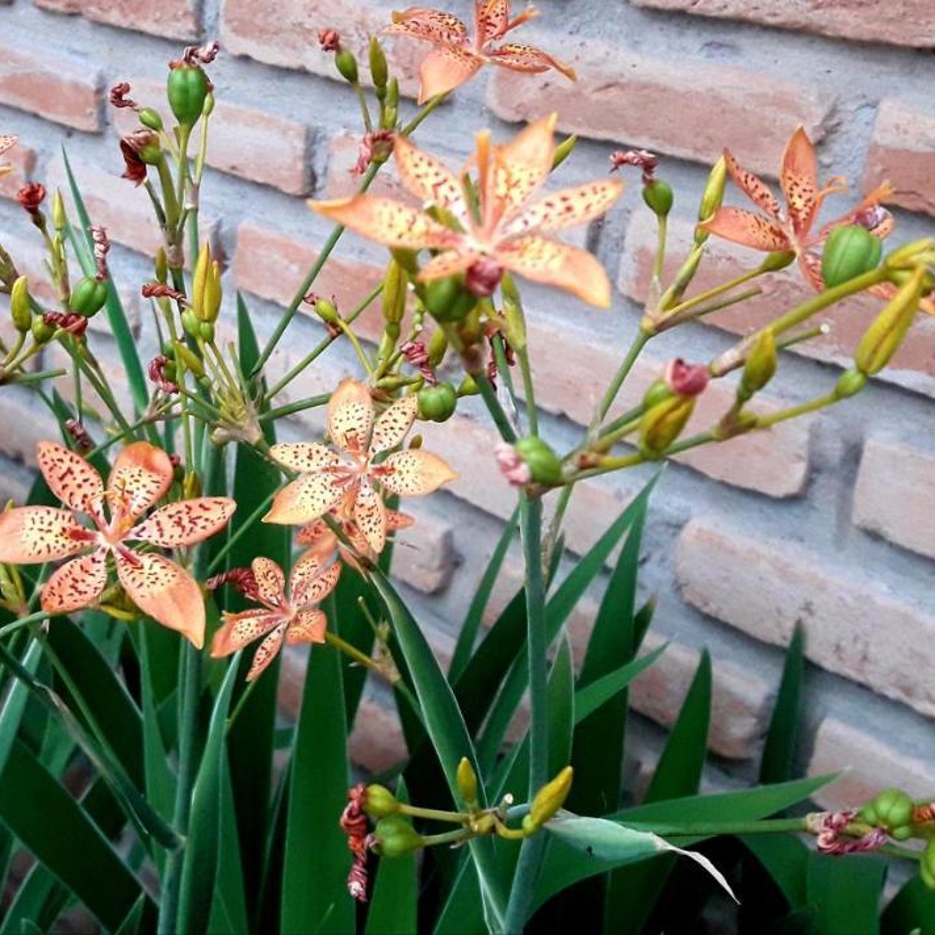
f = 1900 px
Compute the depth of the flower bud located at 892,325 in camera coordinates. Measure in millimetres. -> 338 millimetres.
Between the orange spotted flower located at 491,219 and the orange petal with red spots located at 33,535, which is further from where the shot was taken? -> The orange petal with red spots.
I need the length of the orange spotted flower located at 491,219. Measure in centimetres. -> 5.3 centimetres.
